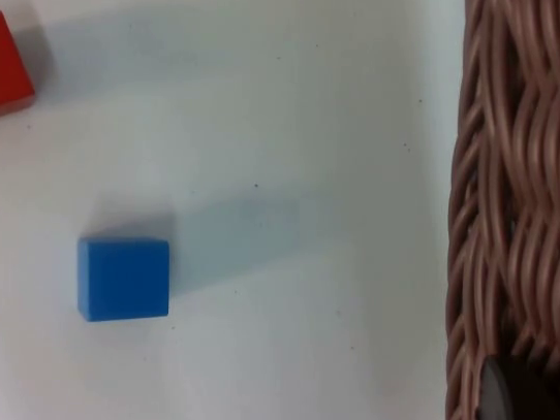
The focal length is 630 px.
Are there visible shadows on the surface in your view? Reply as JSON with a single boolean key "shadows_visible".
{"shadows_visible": true}
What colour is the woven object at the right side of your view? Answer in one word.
Brown
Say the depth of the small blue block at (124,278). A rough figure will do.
The small blue block at (124,278) has a depth from the camera of 231 mm.
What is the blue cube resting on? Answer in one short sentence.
The blue cube is resting on a flat white surface.
